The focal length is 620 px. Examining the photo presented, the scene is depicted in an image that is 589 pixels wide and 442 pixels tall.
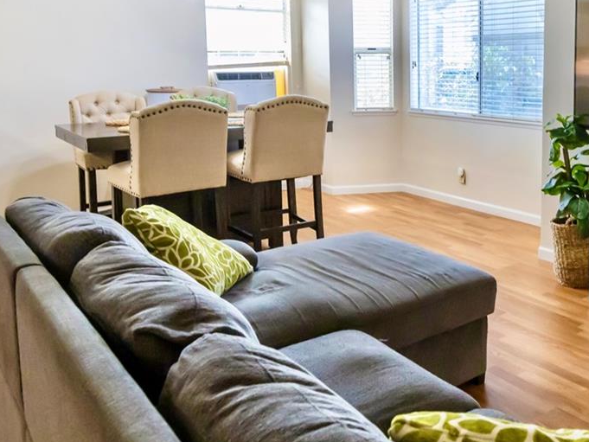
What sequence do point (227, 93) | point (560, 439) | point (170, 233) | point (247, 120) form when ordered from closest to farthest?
point (560, 439) → point (170, 233) → point (247, 120) → point (227, 93)

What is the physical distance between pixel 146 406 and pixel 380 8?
526 centimetres

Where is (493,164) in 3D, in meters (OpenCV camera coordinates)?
(1.63, -0.45, 4.92)

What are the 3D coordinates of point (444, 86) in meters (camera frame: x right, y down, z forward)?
(1.33, -1.20, 5.36)

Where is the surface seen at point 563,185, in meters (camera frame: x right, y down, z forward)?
(1.51, -0.19, 3.30)

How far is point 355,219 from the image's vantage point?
509cm

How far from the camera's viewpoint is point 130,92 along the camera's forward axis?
212 inches

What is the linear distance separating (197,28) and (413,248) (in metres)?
3.83

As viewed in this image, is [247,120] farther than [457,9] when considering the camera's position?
No

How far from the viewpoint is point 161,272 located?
153 cm

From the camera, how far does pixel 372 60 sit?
5786 mm

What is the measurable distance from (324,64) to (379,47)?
0.54 meters

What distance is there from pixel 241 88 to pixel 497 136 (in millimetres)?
2571

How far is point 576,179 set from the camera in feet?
10.6

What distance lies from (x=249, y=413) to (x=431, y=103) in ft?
16.4

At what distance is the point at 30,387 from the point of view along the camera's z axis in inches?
60.3

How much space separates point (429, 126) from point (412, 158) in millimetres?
417

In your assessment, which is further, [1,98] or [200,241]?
[1,98]

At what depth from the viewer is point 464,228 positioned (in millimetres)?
4638

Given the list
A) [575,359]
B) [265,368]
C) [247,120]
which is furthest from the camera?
[247,120]

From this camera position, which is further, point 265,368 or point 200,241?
point 200,241

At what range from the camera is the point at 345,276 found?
7.68 feet

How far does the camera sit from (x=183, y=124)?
3369mm
